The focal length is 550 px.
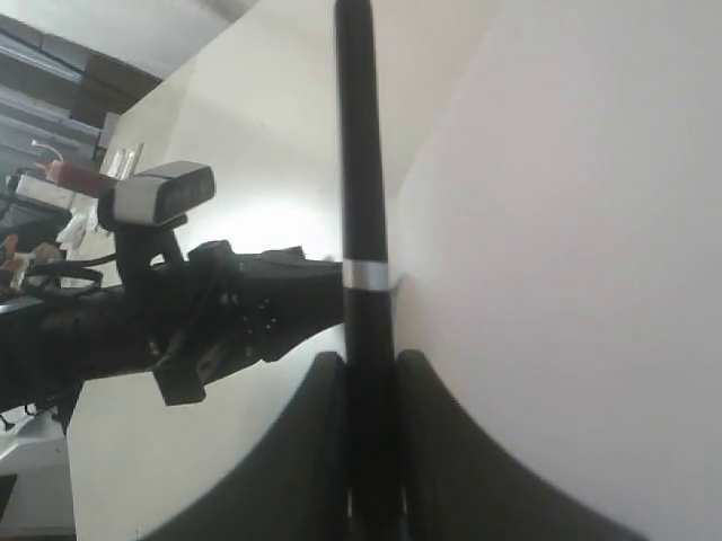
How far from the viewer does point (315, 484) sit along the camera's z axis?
0.072 meters

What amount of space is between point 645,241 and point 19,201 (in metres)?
2.572

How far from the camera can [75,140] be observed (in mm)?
3689

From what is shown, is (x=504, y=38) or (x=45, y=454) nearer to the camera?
(x=504, y=38)

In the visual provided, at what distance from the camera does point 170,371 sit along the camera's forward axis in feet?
0.834

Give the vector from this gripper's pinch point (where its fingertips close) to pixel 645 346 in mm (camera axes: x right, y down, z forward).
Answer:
(92, -1, 63)

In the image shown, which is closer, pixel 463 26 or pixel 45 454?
pixel 463 26

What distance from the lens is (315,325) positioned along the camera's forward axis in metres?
0.308

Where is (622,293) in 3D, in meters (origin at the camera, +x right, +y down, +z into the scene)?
(0.092, 0.016, 0.195)

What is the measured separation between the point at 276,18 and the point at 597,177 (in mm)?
567

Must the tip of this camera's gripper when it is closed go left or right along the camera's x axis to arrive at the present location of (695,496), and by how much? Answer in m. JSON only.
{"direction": "right", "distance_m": 0.093}

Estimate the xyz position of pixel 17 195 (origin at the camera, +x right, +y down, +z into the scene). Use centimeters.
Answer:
(-136.3, -20.5, 223.6)

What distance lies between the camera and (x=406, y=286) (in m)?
0.300

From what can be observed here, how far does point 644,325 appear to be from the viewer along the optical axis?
7.31 inches

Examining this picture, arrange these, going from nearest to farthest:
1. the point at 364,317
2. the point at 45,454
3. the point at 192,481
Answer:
the point at 364,317, the point at 192,481, the point at 45,454

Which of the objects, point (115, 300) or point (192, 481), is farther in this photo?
point (192, 481)

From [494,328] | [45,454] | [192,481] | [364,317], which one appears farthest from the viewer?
[45,454]

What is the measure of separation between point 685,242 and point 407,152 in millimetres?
184

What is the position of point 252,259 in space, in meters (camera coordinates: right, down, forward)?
(-0.062, 0.007, 0.322)

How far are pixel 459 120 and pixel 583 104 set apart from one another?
0.264 feet

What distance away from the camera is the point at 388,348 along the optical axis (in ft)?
0.362

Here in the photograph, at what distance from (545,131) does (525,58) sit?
0.049 m

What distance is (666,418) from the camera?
17.1 centimetres

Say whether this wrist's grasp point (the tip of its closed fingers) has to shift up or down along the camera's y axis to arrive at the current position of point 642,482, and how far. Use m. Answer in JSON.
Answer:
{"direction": "down", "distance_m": 0.039}

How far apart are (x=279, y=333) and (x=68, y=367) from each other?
0.138 meters

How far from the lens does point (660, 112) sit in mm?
204

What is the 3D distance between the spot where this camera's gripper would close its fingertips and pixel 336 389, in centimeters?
2.3
